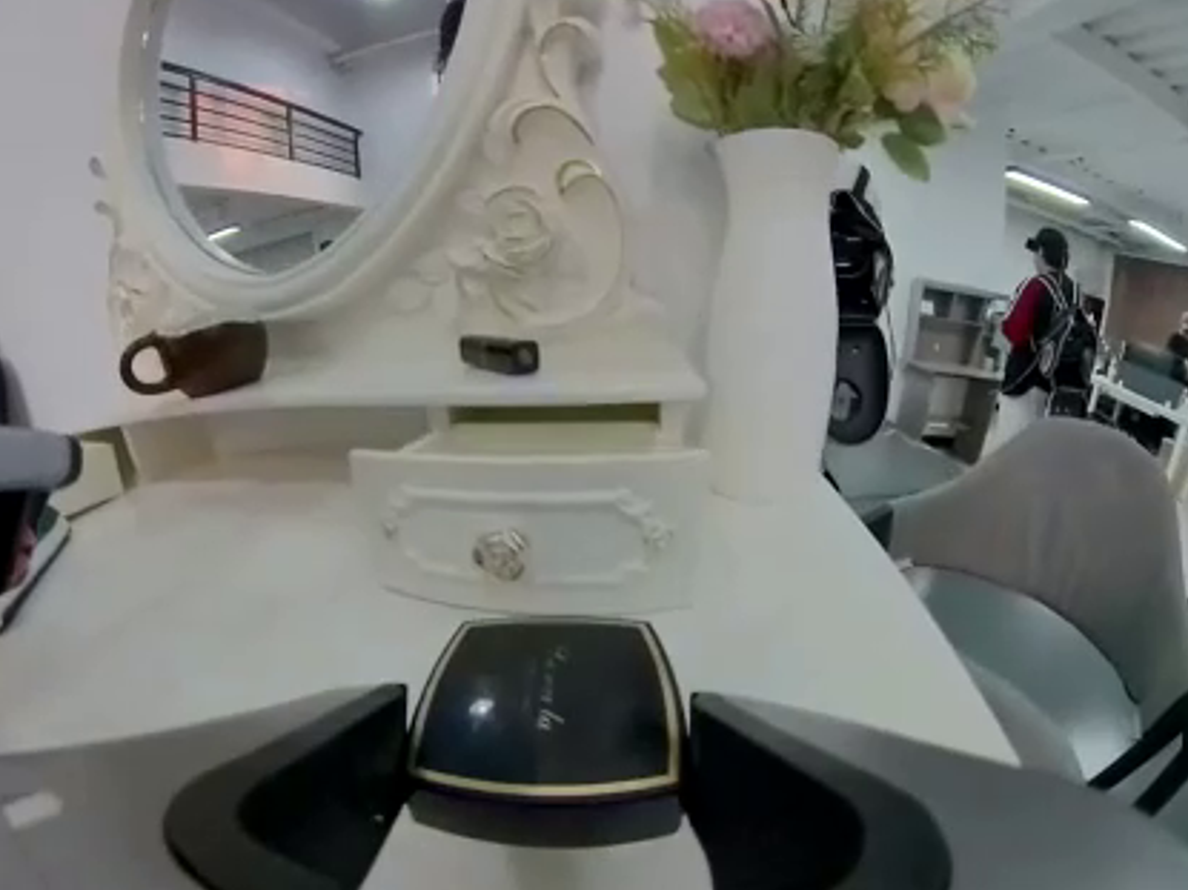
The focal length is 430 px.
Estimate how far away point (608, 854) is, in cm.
10.7
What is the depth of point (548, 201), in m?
0.31
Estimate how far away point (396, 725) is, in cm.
9.5
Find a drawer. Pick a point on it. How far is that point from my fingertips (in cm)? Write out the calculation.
Where the fingertips would meet: pixel (521, 687), depth ≈ 10.7 cm
Drawer: pixel (499, 519), depth ≈ 18.4 cm
Forward = object depth - fingertip depth = 18.4 - 10.7 = 7.7 cm
Right of the fingertips ≈ -1.4 cm
Down from the fingertips ≈ -3.8 cm
Total distance = √(forward² + right² + down²) = √(7.7² + (-1.4)² + (-3.8)²) = 8.7 cm
